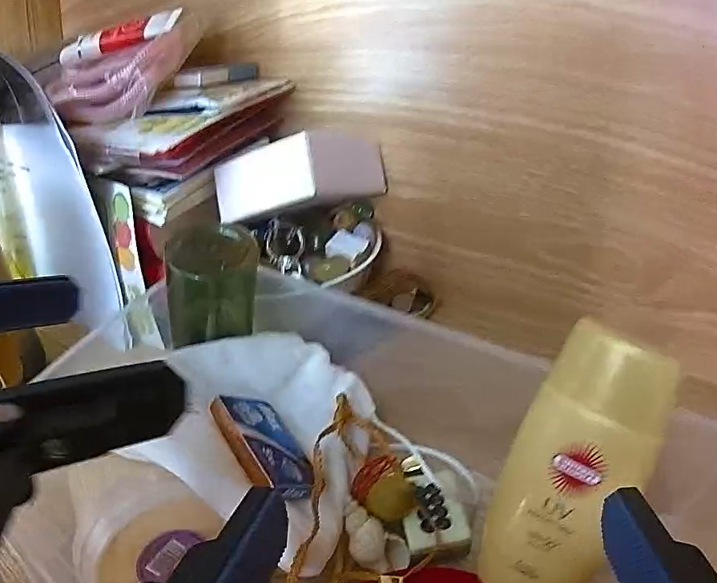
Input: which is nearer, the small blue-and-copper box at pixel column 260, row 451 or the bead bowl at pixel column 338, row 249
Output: The small blue-and-copper box is in front.
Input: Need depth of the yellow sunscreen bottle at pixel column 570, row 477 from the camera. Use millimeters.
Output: Looks like 134 mm.
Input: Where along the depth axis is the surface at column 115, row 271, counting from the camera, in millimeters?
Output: Roughly 283 mm.
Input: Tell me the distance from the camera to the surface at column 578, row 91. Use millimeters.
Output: About 222 mm from the camera.
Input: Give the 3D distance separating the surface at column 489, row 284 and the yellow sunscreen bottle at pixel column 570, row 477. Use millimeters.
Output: Around 179 mm, point to point.
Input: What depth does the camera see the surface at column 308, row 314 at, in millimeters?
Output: The depth is 223 mm.
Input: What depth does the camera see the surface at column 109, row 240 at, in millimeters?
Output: That's 281 mm.
